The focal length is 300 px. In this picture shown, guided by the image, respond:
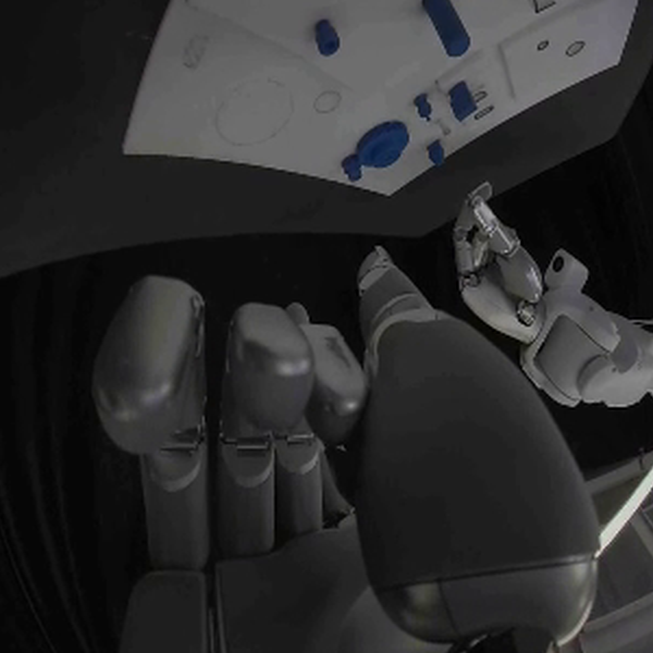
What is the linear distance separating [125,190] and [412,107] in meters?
0.28

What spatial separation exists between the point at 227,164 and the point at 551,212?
156.2 cm

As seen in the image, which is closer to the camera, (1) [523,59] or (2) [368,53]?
(2) [368,53]

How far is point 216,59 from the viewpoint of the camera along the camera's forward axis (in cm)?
15.1

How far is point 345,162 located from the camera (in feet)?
1.04

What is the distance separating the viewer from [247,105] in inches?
7.74

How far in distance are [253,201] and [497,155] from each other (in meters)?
0.42

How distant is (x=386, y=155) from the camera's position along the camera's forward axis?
306 millimetres

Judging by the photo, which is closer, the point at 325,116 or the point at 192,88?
the point at 192,88

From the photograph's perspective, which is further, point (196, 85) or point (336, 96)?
point (336, 96)

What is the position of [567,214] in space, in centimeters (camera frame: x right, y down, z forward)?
(121.3, -49.5, 113.5)

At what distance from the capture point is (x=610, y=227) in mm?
998

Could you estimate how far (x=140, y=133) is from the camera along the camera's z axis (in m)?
0.17

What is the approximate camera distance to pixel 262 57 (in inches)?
6.40

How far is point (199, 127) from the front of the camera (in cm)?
19.5

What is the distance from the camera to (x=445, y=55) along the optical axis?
20.0cm

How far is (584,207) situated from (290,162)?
159.7 cm

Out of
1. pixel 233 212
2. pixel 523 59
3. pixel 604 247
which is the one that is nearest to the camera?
pixel 523 59

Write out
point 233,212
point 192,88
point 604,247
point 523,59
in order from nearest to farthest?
1. point 192,88
2. point 523,59
3. point 233,212
4. point 604,247

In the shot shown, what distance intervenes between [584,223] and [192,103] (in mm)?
1694

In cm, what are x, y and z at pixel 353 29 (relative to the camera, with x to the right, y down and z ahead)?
(1.2, -15.0, 14.9)

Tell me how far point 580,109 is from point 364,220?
0.43 meters

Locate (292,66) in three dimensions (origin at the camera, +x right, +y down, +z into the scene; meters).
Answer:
(-0.028, -0.147, 0.178)
